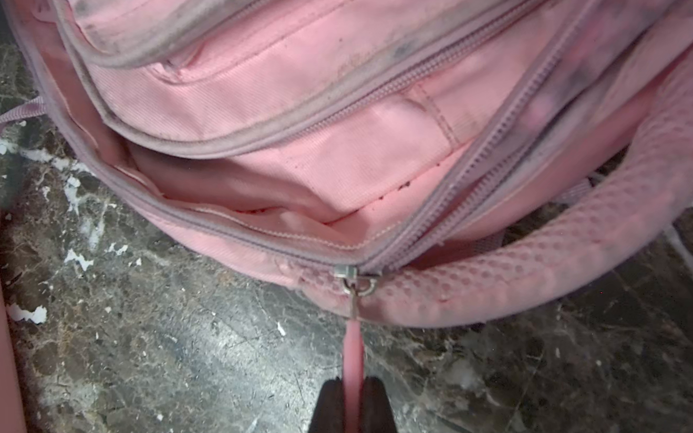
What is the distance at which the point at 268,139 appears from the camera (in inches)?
4.38

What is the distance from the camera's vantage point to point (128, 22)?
11.5 cm

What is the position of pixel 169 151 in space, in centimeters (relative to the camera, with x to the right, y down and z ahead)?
(-6.3, -2.2, 12.5)

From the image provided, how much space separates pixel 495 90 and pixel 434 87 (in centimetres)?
1.6

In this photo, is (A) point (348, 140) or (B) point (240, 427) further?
(B) point (240, 427)

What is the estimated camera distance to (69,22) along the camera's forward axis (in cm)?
12.4

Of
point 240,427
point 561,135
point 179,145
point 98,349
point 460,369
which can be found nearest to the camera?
point 561,135

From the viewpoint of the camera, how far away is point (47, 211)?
0.203m

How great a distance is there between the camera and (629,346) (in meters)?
0.130

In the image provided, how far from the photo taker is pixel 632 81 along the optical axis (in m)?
0.090

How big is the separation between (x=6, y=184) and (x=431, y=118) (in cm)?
25.8

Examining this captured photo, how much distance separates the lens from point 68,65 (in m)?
0.150

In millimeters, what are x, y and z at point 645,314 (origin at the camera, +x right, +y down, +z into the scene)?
(108, 33, 129)

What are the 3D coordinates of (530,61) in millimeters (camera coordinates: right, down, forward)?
(48, -38, 91)

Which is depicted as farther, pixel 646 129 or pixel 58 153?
pixel 58 153

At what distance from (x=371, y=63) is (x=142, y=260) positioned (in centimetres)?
15.5

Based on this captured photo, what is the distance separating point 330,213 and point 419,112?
41 millimetres

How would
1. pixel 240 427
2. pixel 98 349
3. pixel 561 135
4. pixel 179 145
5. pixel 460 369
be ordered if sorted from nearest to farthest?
1. pixel 561 135
2. pixel 179 145
3. pixel 460 369
4. pixel 240 427
5. pixel 98 349

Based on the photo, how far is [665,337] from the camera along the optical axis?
5.02 inches

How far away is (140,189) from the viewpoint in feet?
0.411

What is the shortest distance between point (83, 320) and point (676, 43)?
0.264m

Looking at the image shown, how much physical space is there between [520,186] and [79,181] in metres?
0.224

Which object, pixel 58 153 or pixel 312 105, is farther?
pixel 58 153
